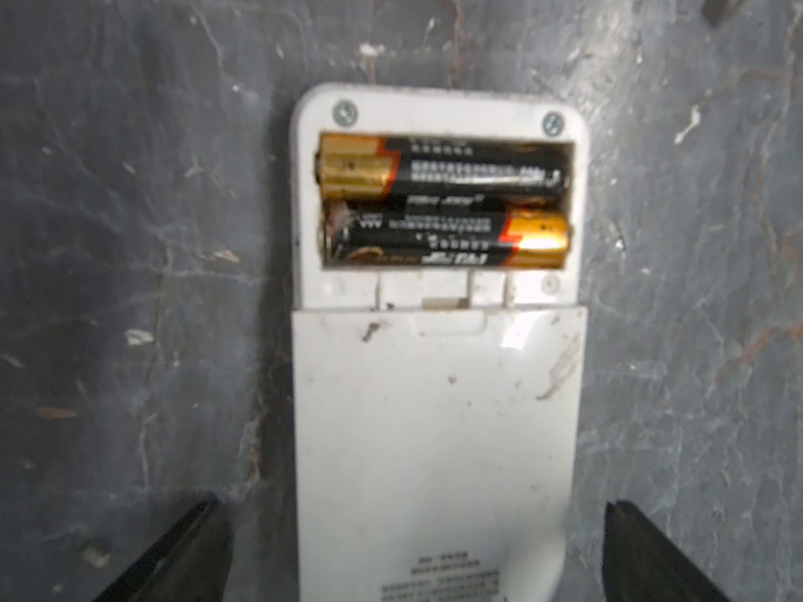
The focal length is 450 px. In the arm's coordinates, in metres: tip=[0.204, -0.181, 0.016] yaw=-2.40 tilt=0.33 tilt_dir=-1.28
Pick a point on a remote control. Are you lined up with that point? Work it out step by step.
Remote control: at (432, 443)
Going straight down, the gripper lands at: (408, 534)
Error right in the image ≈ 0.004 m
Error up in the image ≈ 0.024 m
Image right, in the arm's axes = (cos(yaw), sin(yaw)) = (cos(-2.40), sin(-2.40)) = (-0.737, -0.675)
Image up, in the arm's axes = (-sin(yaw), cos(yaw)) = (0.675, -0.737)
Move = error right × image right + error up × image up = 0.004 × (-0.737, -0.675) + 0.024 × (0.675, -0.737) = (0.013, -0.020) m
New position = tip + move = (0.204, -0.181) + (0.013, -0.020) = (0.217, -0.201) m
Length of the move = √(0.013² + (-0.020)²) = 0.024 m
Lined up (within 0.02 m)? 0.024 ≥ 0.02, so no
